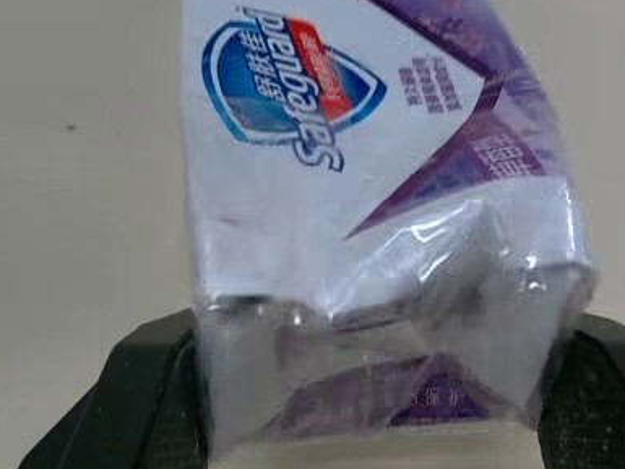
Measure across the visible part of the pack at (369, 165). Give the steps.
Physical span ~ 5.3 cm
Edges: (188, 180), (563, 149)
Span in the image = sqrt((563 - 188)**2 + (180 - 149)**2) = 376 px
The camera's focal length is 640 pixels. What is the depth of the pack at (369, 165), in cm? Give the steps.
Depth = focal length * physical span / span in the image = 640 * 5.3 / 376 = 9.0 cm
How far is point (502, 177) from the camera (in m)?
0.084
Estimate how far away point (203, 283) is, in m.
0.075
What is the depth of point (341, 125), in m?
0.092
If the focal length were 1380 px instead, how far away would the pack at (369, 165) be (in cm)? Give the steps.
Depth = focal length * physical span / span in the image = 1380 * 5.3 / 376 = 19.5 cm
